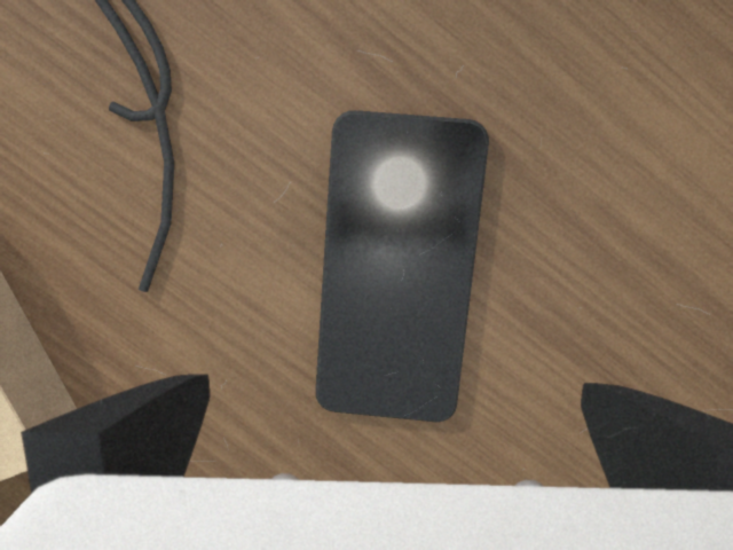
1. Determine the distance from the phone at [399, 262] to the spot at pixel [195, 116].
5.1 inches
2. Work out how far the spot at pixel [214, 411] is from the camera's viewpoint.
12.8 inches
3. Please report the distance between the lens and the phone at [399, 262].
11.5 inches
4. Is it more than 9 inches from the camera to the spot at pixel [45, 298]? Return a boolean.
true
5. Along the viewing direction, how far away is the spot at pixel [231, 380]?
12.6 inches
